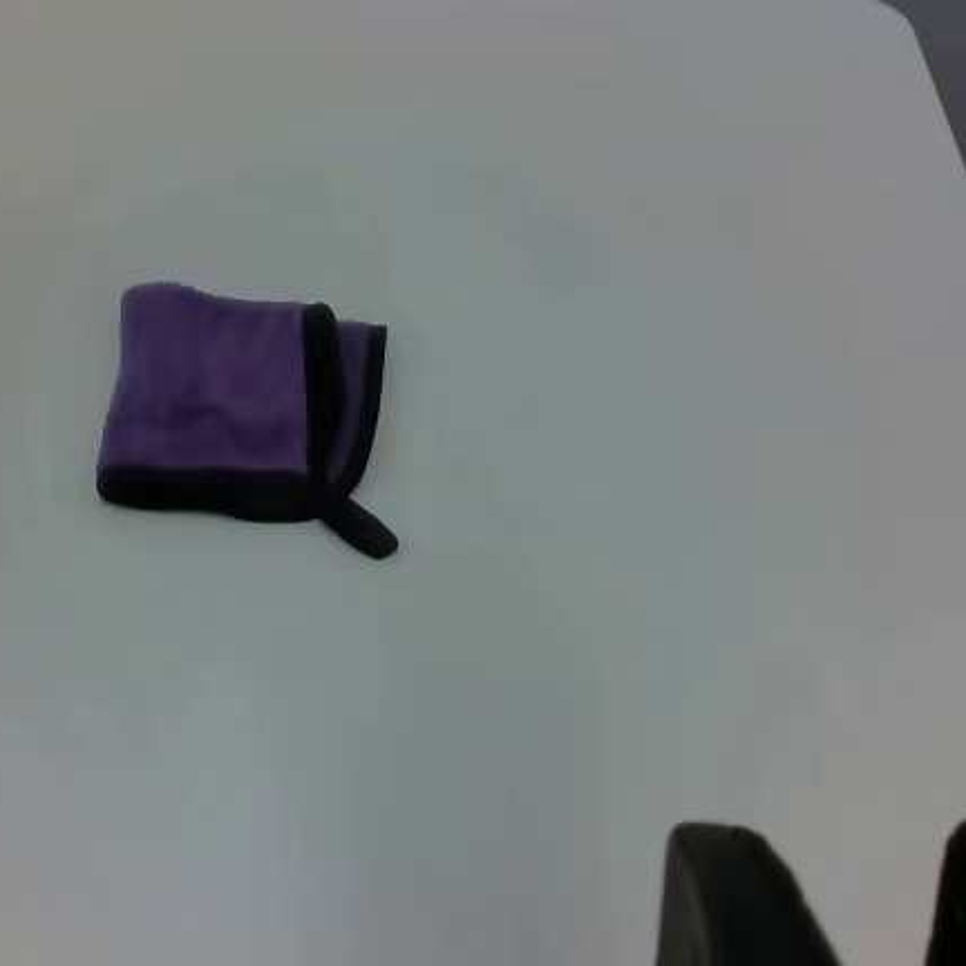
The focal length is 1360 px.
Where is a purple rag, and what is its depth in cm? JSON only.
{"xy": [242, 414], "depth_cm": 57.9}
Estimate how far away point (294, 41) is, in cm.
73.3
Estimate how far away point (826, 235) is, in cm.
66.2
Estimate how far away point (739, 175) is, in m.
0.684
